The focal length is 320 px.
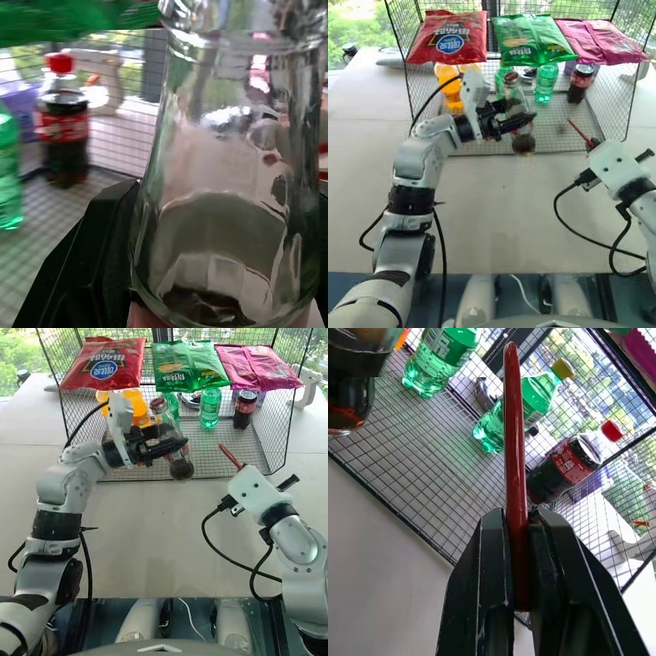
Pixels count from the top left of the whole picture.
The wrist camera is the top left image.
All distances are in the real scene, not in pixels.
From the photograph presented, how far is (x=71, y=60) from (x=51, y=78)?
1.20 inches

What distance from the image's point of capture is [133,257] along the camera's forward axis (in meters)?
0.07

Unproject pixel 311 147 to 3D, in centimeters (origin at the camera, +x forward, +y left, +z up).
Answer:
(6.8, -3.2, 0.4)

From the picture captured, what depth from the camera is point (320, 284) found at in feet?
0.22

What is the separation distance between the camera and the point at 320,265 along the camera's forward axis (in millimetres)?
68

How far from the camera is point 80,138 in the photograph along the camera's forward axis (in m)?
0.38

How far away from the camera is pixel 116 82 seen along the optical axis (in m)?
0.63

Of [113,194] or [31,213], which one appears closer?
[113,194]

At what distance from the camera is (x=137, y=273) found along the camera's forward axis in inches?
2.74

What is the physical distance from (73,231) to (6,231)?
0.29 meters

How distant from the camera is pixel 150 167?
2.95 inches

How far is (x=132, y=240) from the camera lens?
0.240 feet

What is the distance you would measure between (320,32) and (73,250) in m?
0.07

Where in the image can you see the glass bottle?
(234,173)

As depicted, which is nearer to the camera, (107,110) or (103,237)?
(103,237)

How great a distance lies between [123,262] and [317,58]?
6.1 centimetres

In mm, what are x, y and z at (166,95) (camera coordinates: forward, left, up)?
(73, -1, 16)

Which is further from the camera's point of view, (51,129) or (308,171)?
(51,129)
